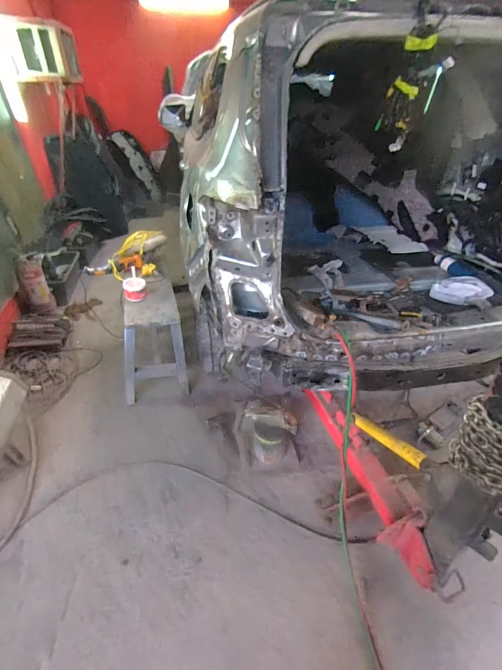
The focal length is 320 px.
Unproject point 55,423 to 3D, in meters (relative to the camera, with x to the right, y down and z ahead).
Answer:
(-1.022, 0.459, 1.673)

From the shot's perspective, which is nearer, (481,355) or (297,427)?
(481,355)

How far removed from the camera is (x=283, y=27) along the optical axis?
38.45 inches

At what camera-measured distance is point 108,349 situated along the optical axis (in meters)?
2.10

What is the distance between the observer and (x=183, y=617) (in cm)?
116.2

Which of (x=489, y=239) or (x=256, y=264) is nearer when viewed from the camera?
(x=256, y=264)

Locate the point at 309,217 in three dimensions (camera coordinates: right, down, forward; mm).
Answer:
(378, -752, 2059)

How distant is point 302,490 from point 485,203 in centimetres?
166.7

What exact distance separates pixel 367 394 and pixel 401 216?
1.08m

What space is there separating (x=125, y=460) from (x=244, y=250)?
3.843 ft

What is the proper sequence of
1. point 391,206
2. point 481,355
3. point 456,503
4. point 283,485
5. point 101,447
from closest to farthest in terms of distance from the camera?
point 456,503
point 481,355
point 283,485
point 101,447
point 391,206

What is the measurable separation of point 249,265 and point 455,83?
1576 millimetres

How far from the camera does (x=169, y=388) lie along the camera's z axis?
1.76 meters

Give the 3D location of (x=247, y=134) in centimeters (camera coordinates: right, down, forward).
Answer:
(-1.0, -57.9, 92.5)

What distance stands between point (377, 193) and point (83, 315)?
2146 mm

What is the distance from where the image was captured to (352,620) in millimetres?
1118

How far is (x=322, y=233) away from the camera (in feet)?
6.66

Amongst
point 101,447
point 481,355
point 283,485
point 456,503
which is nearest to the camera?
point 456,503

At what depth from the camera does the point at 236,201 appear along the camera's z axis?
919 mm

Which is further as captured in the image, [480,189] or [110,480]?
[480,189]

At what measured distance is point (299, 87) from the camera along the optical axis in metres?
2.10

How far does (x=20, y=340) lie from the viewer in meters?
1.99

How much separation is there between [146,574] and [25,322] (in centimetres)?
168.4
